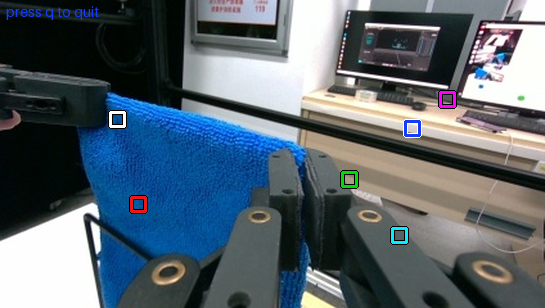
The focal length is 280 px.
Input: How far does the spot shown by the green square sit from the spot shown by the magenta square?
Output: 0.66 m
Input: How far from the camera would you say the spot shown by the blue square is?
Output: 1.14 m
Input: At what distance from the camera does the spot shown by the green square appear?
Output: 1.43 m
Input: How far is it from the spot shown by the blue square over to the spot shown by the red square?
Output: 1.19 m
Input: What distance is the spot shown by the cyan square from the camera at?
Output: 0.06 m
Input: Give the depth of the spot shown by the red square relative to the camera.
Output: 0.17 m
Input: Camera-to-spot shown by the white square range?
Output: 0.16 m
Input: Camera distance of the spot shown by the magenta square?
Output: 1.44 m
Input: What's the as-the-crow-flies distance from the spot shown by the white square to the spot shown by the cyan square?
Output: 0.16 m
